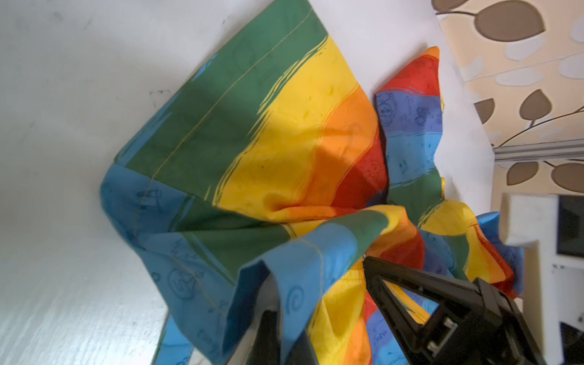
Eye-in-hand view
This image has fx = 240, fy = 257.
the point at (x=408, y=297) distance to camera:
21.8 cm
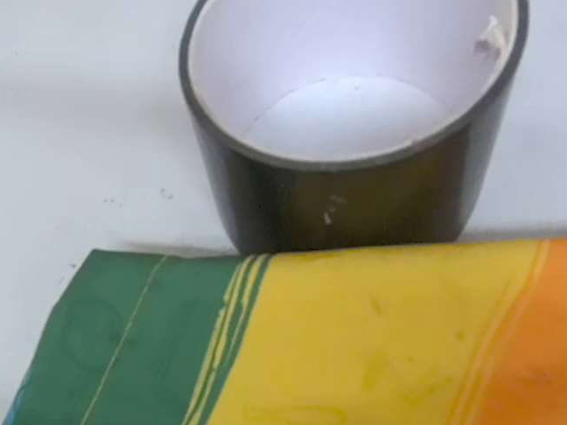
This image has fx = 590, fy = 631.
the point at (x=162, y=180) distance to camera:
20.8 cm
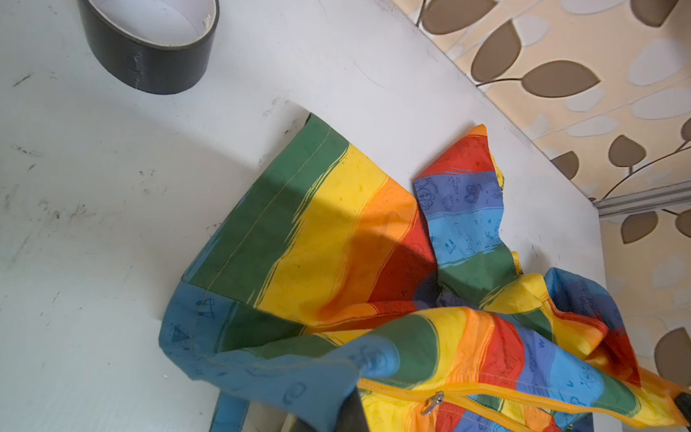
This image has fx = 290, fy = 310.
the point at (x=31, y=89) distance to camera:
18.1 cm
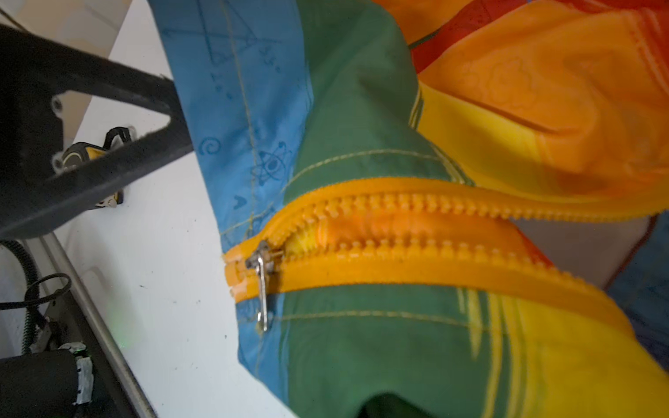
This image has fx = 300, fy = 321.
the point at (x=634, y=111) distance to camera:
11.7 cm
